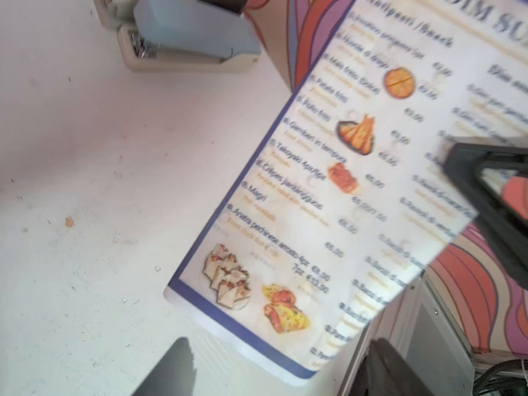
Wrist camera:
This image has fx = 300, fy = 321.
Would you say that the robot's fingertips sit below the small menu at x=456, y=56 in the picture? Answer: yes
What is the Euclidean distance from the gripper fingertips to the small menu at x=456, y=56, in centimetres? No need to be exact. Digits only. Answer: 15
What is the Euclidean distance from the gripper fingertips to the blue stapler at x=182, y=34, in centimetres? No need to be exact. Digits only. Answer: 27
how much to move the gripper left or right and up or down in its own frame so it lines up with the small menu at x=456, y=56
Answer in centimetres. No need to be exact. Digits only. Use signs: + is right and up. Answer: 9, 7
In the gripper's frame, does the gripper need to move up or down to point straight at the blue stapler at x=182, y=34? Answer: up
